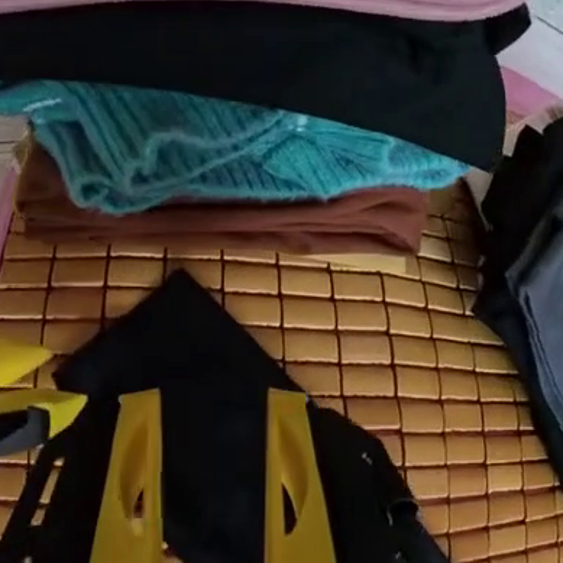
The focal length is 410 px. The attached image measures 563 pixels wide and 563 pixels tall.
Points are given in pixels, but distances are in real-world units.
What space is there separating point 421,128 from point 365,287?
0.141 metres

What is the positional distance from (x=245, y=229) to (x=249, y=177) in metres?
0.041

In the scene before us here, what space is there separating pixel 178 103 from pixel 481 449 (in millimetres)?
303

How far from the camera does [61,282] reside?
250 mm

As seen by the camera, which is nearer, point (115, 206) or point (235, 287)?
point (115, 206)

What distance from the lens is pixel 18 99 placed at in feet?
0.582

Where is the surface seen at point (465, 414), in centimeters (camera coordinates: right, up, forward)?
(14.5, -9.4, 28.8)

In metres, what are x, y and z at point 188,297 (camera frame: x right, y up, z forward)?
(-0.060, -0.009, 0.262)

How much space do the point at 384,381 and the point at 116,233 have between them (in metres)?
0.206

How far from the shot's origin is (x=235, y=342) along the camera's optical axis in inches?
10.11

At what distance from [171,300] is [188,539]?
153 mm

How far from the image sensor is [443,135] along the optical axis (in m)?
0.194

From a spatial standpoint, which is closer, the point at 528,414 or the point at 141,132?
the point at 141,132

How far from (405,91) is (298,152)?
0.064 m

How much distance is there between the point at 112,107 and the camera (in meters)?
0.171

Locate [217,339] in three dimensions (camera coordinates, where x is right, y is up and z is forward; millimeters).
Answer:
(-41, -36, 255)

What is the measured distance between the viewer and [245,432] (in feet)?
0.778

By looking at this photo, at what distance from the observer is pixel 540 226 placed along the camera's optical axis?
0.878ft

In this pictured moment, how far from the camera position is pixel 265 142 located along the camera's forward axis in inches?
8.19

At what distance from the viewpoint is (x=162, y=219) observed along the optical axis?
0.240 metres
